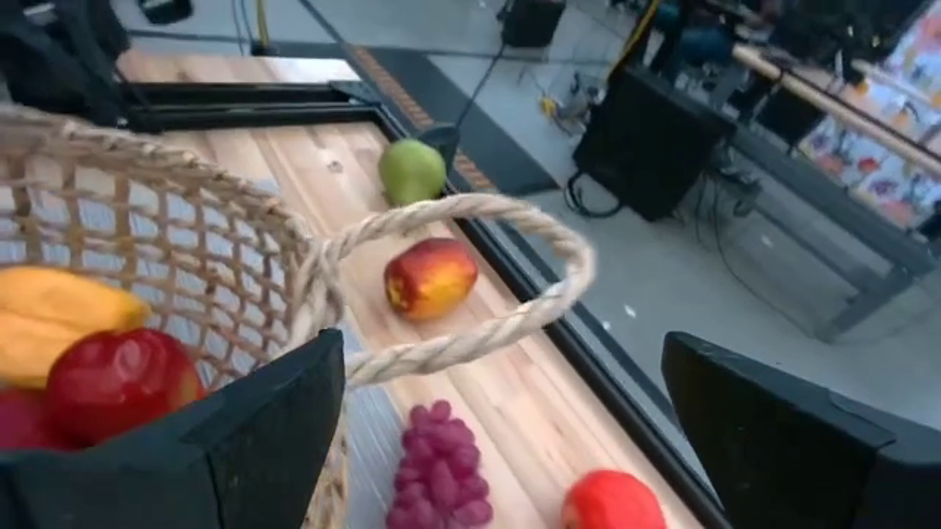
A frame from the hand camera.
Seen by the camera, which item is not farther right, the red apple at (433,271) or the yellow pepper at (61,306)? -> The yellow pepper.
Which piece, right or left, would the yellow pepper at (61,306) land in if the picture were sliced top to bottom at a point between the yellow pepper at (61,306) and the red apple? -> Left.
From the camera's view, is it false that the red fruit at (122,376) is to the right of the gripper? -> Yes.
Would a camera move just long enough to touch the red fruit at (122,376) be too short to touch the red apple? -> Yes.
